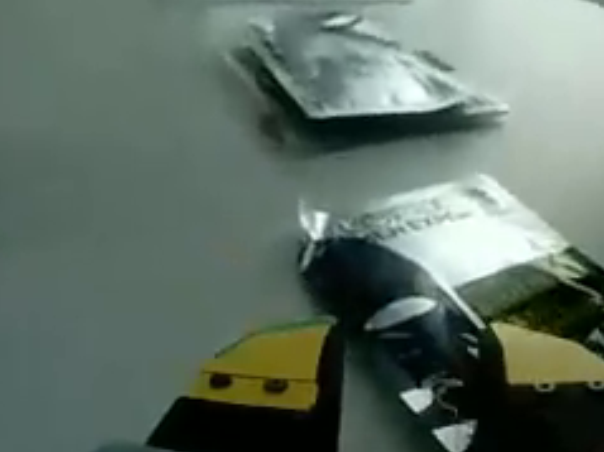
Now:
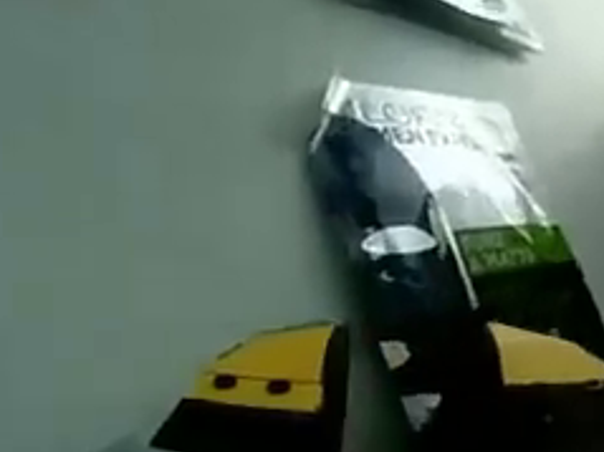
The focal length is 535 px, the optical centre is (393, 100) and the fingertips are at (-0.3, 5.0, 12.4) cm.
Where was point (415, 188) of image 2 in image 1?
[405, 268]
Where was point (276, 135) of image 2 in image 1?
[271, 267]
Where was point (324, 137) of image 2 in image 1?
[312, 258]
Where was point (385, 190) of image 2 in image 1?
[376, 279]
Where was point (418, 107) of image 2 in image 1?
[395, 207]
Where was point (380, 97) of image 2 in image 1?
[357, 212]
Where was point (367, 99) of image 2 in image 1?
[345, 218]
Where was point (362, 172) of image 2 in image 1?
[352, 273]
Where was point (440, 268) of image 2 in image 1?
[445, 321]
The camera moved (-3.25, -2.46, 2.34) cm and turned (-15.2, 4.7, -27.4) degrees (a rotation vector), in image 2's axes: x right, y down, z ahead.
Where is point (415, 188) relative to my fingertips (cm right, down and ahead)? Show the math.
In image 1: (405, 268)
Lens distortion: small
With the camera's turn undone = (405, 268) rotated by (15.2, -4.7, 27.4) degrees = (320, 104)
Parallax in x = 320 - 415 = -95 px
Pixels from centre = 320 - 393 = -73 px
Depth = (focal length * move right - pixels from centre * move ahead) / parallax = (535 * (-3.25) - (-73) * 2.34) / (-95) = (-1738.75 - (-170.82)) / (-95) = -1567.93 / (-95) = 16.5 cm
Right of the camera = (x - centre x) * depth / focal length = (415 - 393) * 16.5 / 535 = 0.7 cm
Down from the camera = (y - centre y) * depth / focal length = (188 - 100) * 16.5 / 535 = 2.7 cm
From the fingertips = (right, down, depth) - fingertips = (0.7, 2.7, 16.5) - (-0.3, 5.0, 12.4) = (1.0, -2.3, 4.1) cm
Is that point where the fingertips would close? no
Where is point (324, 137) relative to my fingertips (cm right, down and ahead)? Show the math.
In image 1: (312, 258)
Lens distortion: small
With the camera's turn undone = (312, 258) rotated by (15.2, -4.7, 27.4) degrees = (241, 54)
Parallax in x = 241 - 324 = -83 px
Pixels from centre = 241 - 393 = -152 px
Depth = (focal length * move right - pixels from centre * move ahead) / parallax = (535 * (-3.25) - (-152) * 2.34) / (-83) = (-1738.75 - (-355.68)) / (-83) = -1383.07 / (-83) = 16.7 cm
Right of the camera = (x - centre x) * depth / focal length = (324 - 393) * 16.7 / 535 = -2.2 cm
Down from the camera = (y - centre y) * depth / focal length = (137 - 100) * 16.7 / 535 = 1.2 cm
From the fingertips = (right, down, depth) - fingertips = (-2.2, 1.2, 16.7) - (-0.3, 5.0, 12.4) = (-1.9, -3.8, 4.3) cm
Is that point where the fingertips would close? no
